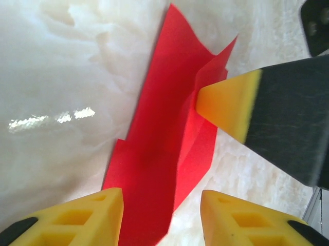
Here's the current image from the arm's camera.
Input: To get my fingers lined up with the long red strip at 164,148, which way and how far do I move sideways? (Unit: centimetres)
Output: 0.1 centimeters to the right
Input: After going 6 centimeters forward, am I still short of the long red strip at 164,148? Answer yes or no.
Output: No
